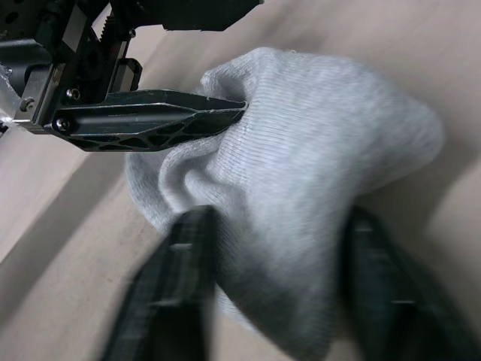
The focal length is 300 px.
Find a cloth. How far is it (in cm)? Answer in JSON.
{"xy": [328, 131], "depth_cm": 7.5}
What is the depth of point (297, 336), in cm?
7.1
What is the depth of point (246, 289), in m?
0.078
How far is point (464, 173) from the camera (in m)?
0.086
